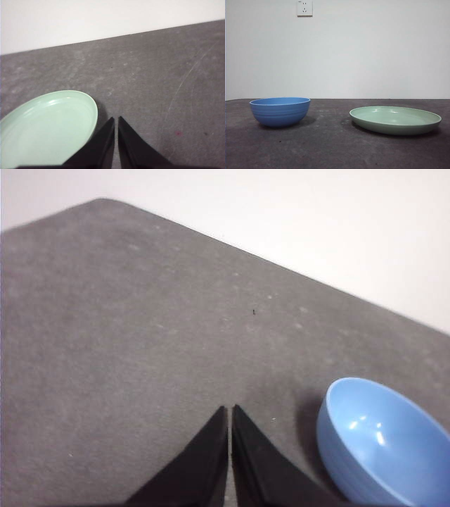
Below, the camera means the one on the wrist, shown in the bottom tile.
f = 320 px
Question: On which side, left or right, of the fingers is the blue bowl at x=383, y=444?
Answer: right

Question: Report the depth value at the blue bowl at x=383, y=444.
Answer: about 0.315 m

